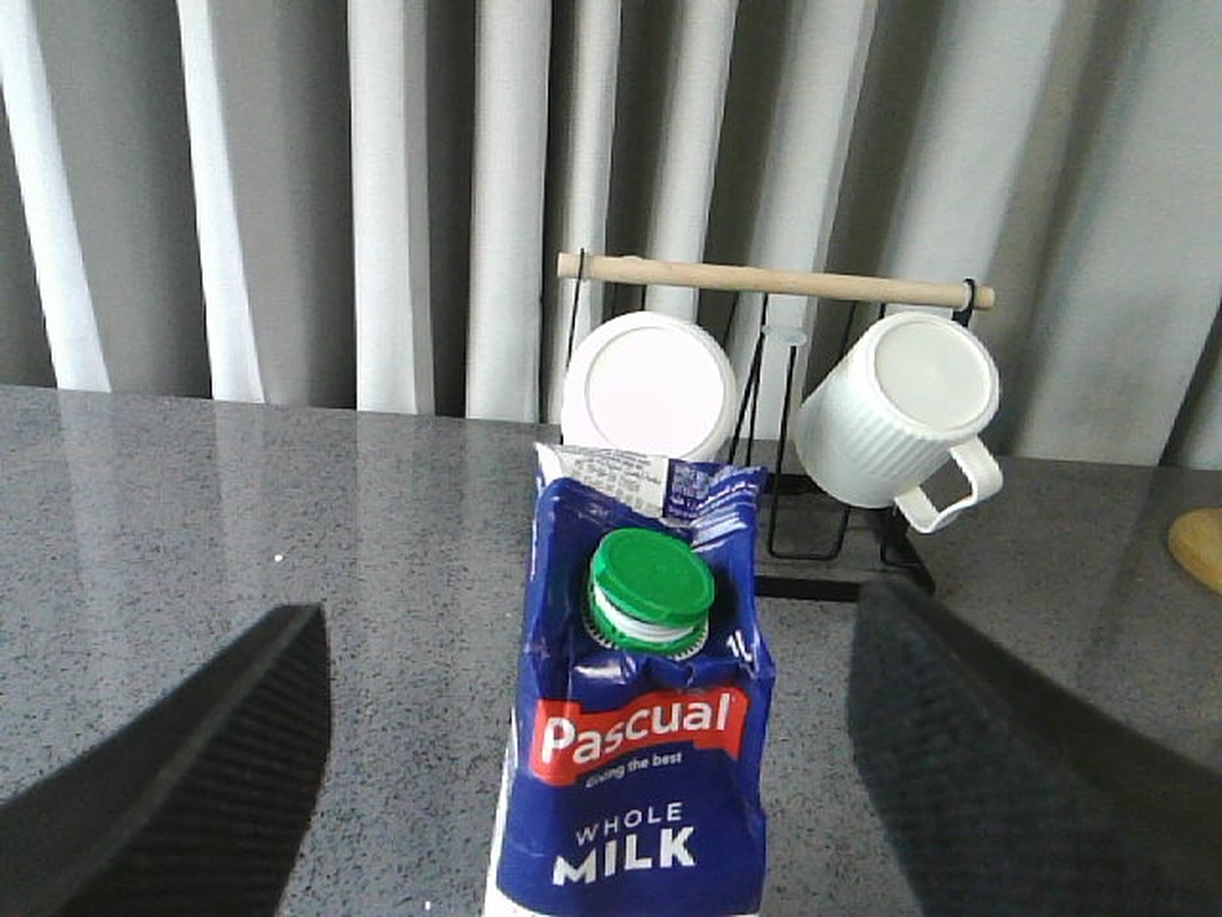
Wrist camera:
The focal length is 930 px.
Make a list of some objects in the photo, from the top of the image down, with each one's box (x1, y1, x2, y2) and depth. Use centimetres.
1. white mug: [796, 311, 1002, 533], 46.8 cm
2. white mug: [559, 311, 737, 460], 45.6 cm
3. blue milk carton: [485, 453, 773, 917], 22.1 cm

